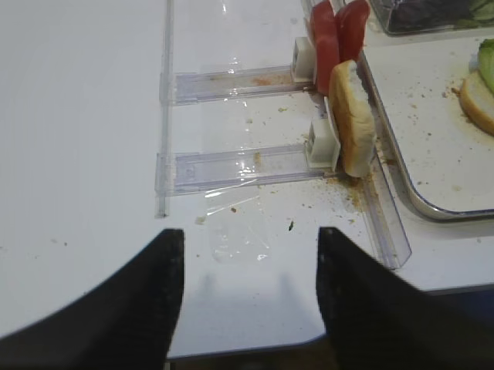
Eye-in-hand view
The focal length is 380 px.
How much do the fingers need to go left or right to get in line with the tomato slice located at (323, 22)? 6.5 centimeters to the right.
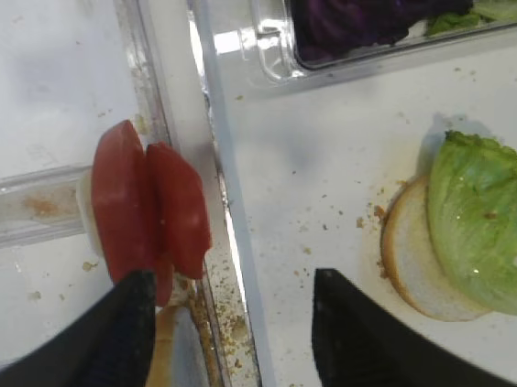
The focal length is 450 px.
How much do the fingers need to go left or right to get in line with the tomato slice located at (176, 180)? 2.1 centimeters to the left.
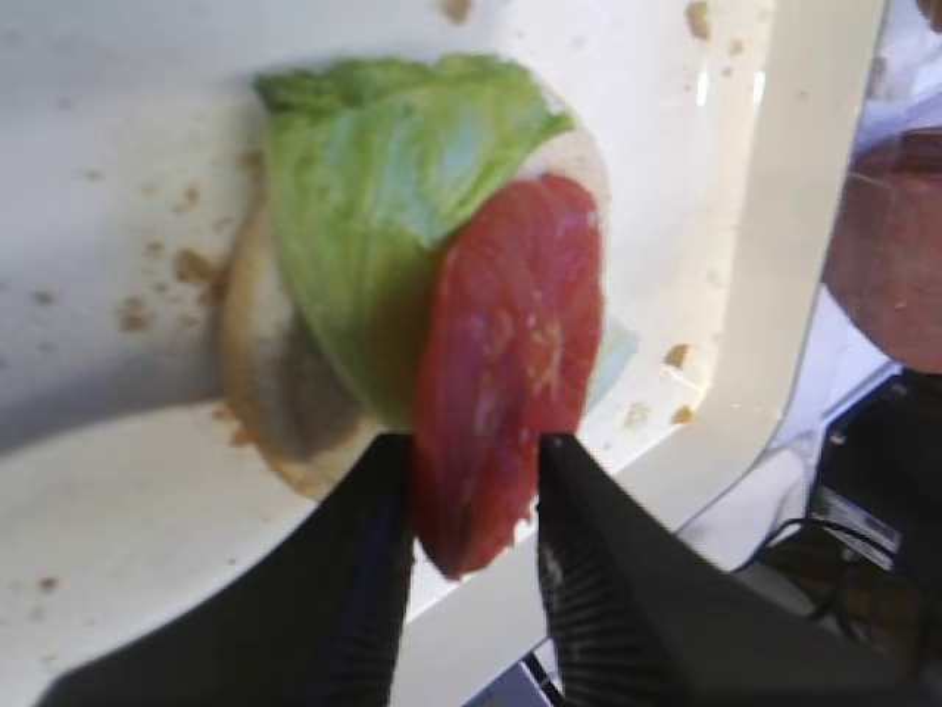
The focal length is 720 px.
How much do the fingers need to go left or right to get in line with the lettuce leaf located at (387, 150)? 1.4 centimeters to the left.
